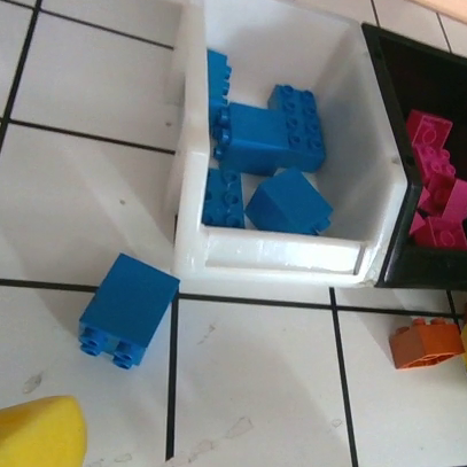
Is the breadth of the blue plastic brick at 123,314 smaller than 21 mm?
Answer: no
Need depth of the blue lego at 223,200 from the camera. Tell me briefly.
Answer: The depth is 265 mm.
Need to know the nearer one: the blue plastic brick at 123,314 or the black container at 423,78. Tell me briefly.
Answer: The blue plastic brick is closer.
